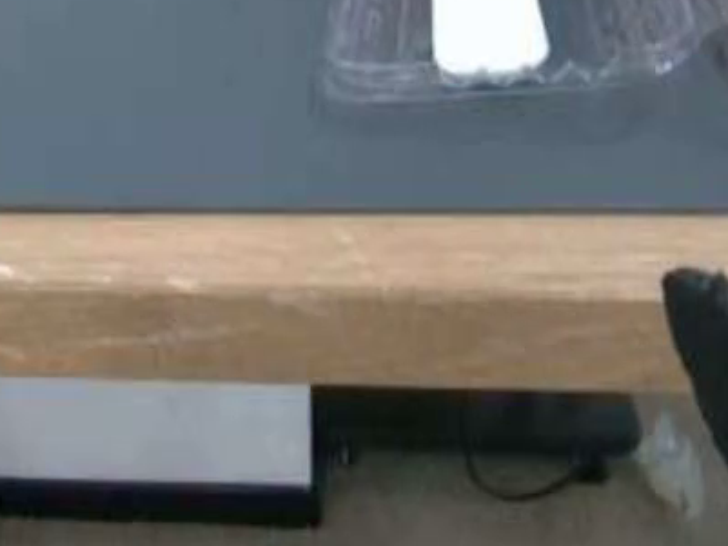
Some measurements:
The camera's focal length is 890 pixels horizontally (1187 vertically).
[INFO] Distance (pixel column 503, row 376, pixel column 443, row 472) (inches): 40.1
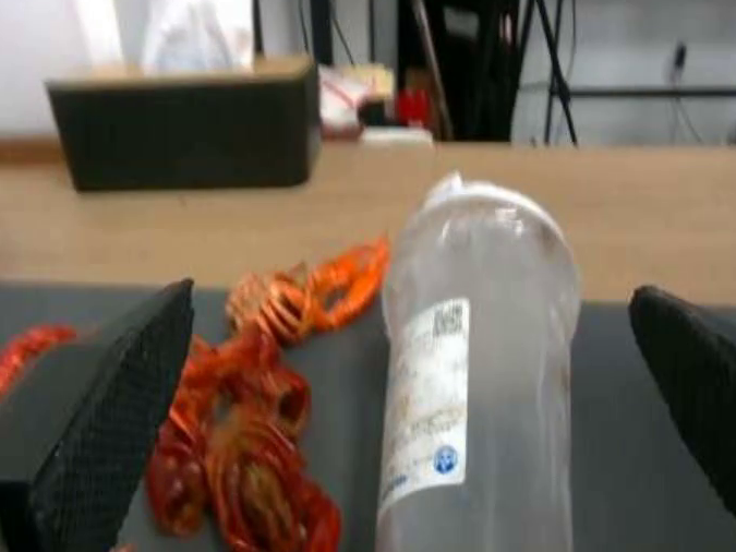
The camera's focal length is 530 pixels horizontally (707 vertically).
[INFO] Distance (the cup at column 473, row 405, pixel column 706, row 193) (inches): 14.8
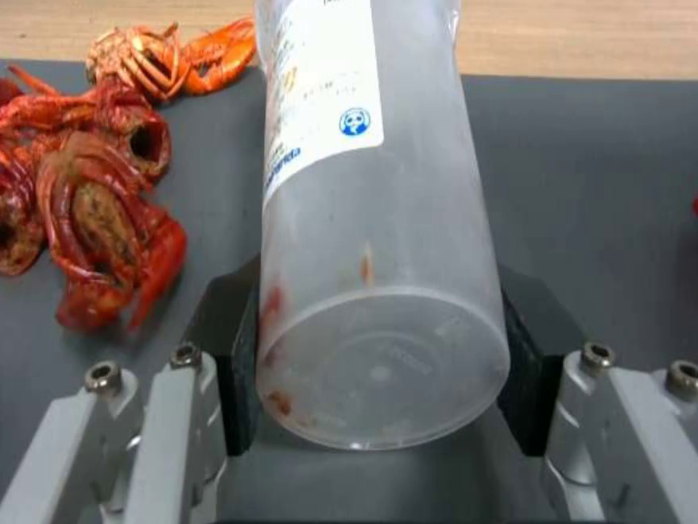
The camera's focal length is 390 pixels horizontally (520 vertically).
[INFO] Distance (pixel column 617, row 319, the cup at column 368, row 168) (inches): 4.4
